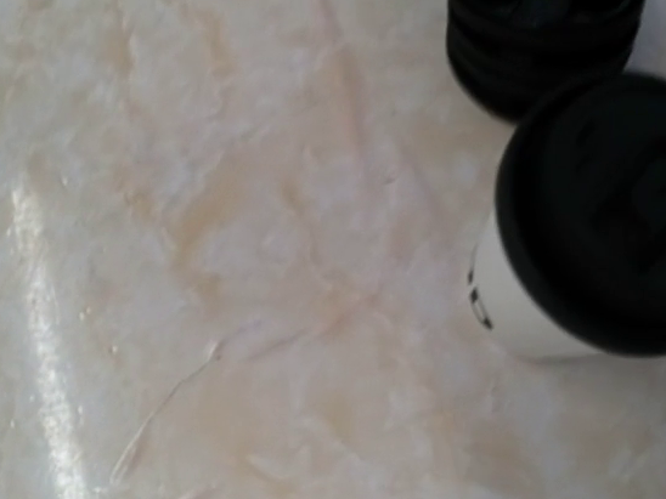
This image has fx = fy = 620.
Question: is the surface at x=209, y=358 nearer to camera compared to the surface at x=532, y=323
[a] Yes [b] No
Answer: [b] No

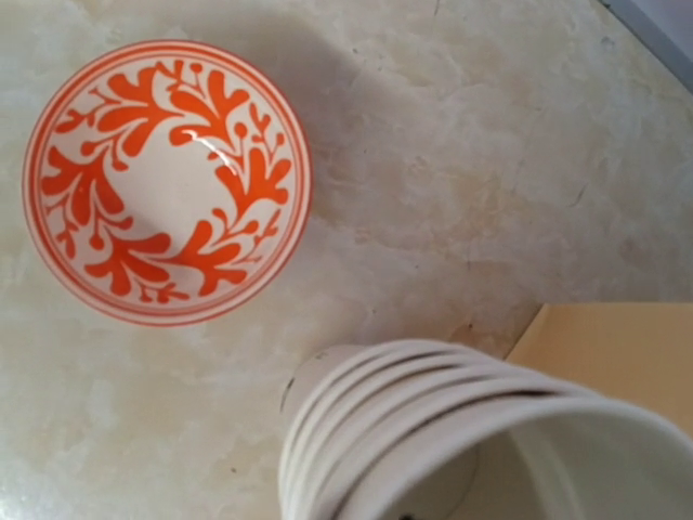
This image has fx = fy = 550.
Question: is the surface at x=662, y=333 nearer to camera compared to the surface at x=117, y=261
[a] Yes [b] No
Answer: [a] Yes

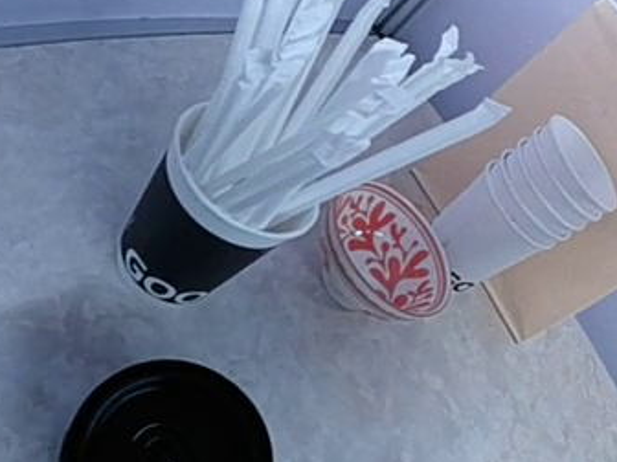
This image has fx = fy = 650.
Question: is the surface at x=313, y=391 nearer to camera compared to the surface at x=450, y=8
[a] No [b] Yes
Answer: [b] Yes

